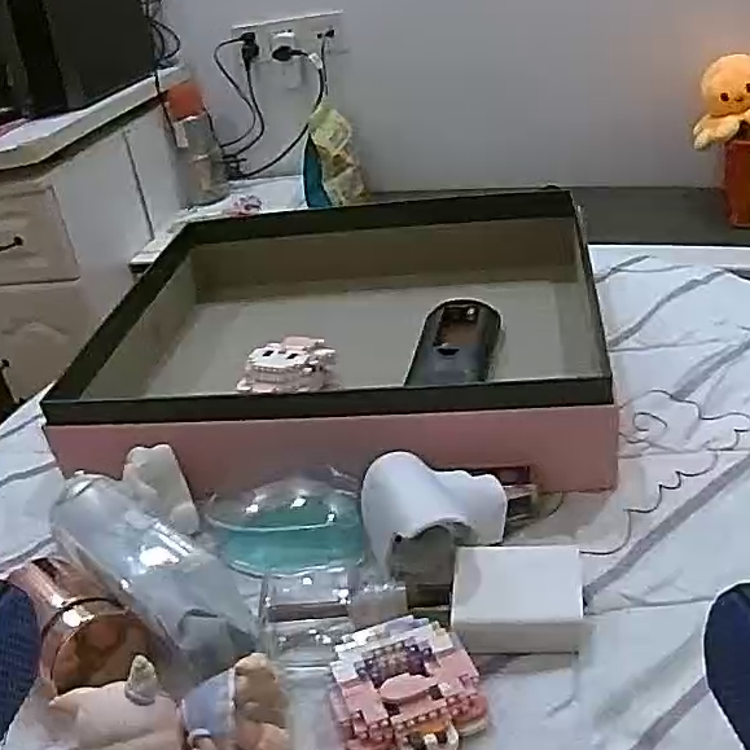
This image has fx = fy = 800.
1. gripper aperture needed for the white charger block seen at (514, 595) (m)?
0.048 meters
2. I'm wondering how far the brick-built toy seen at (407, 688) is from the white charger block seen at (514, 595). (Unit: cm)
5.6 centimeters
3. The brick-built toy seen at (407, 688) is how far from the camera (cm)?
25.4 centimeters
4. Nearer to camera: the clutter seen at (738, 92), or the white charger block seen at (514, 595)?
The white charger block
